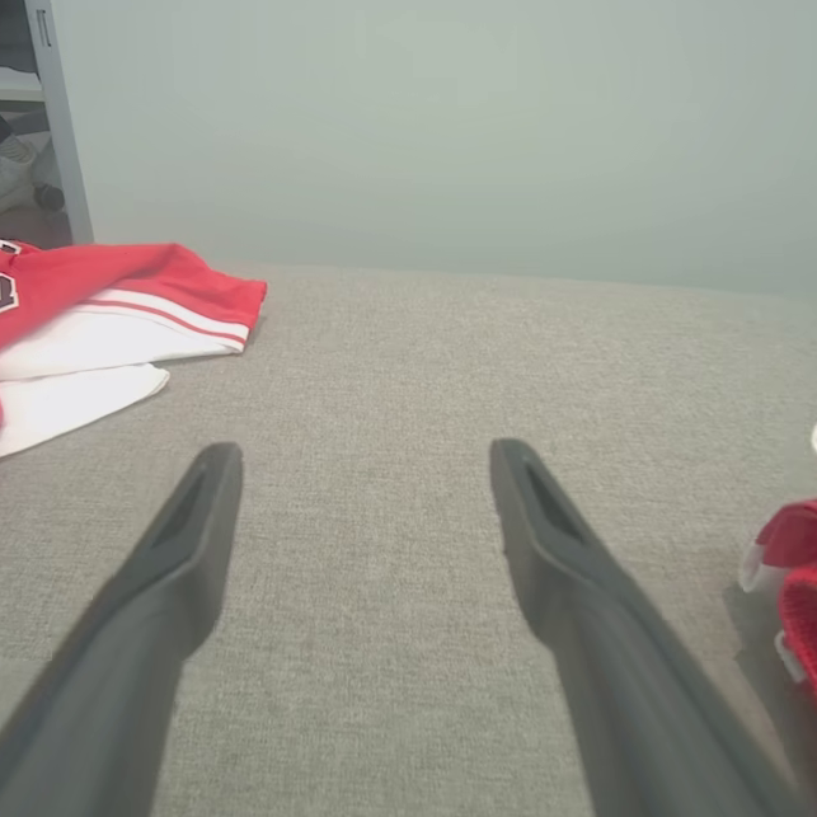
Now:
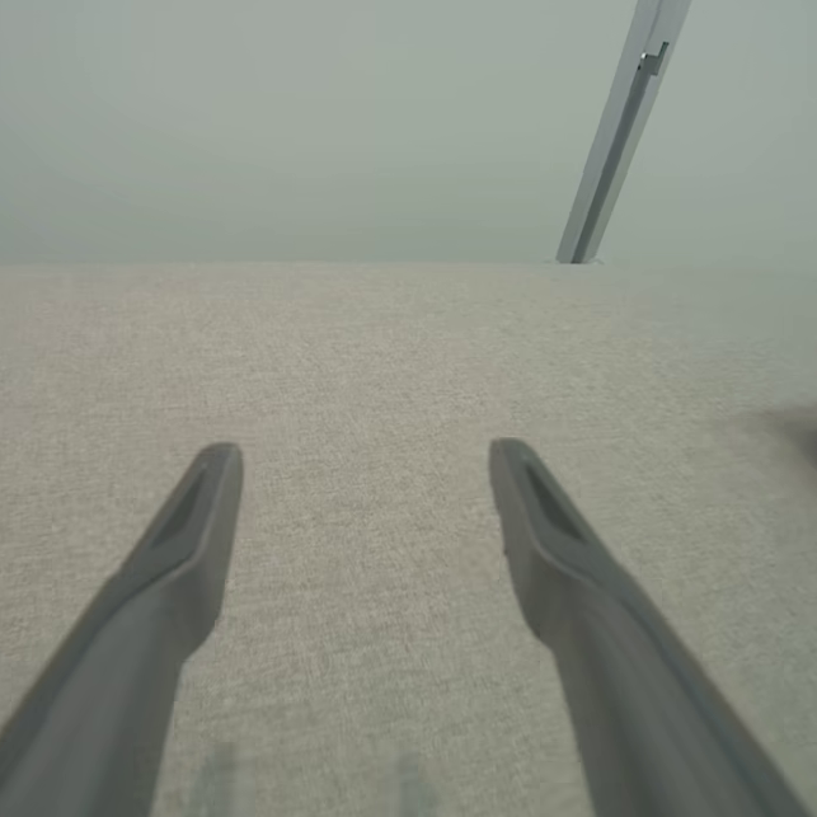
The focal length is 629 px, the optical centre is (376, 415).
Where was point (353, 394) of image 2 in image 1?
[670, 383]
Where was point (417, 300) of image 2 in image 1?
[713, 319]
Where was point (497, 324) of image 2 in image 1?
[790, 345]
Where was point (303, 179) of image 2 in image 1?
[584, 212]
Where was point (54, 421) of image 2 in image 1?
[455, 374]
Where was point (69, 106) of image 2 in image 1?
[402, 147]
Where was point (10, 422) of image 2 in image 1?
[427, 371]
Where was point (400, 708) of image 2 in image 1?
[728, 586]
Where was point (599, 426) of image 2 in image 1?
out of view
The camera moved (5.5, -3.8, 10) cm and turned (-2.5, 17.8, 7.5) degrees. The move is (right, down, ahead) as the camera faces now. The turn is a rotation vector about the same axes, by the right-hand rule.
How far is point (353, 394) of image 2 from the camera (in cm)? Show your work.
Same point in image 1: (670, 383)
Lens distortion: small
Corrected for the turn = (670, 383) rotated by (2.5, -17.8, -7.5) degrees = (450, 336)
Disparity in x = 450 - 353 = 97 px
Pixels from centre = 450 - 376 = 74 px
Depth = (focal length · move right - pixels from centre · move ahead) / disparity = (629 · 5.5 - 74 · 10) / 97 = (3459.5 - 740) / 97 = 2719.5 / 97 = 28.0 cm
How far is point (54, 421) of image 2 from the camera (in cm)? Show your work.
Same point in image 1: (455, 374)
Lens distortion: small
Corrected for the turn = (455, 374) rotated by (2.5, -17.8, -7.5) degrees = (250, 348)
Disparity in x = 250 - 54 = 196 px
Pixels from centre = 250 - 376 = -126 px
Depth = (focal length · move right - pixels from centre · move ahead) / disparity = (629 · 5.5 - (-126) · 10) / 196 = (3459.5 - (-1260)) / 196 = 4719.5 / 196 = 24.1 cm
